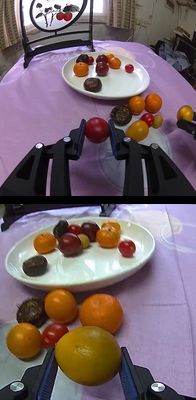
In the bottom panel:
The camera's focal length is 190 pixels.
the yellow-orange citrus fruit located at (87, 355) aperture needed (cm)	4
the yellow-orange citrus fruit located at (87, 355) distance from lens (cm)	10
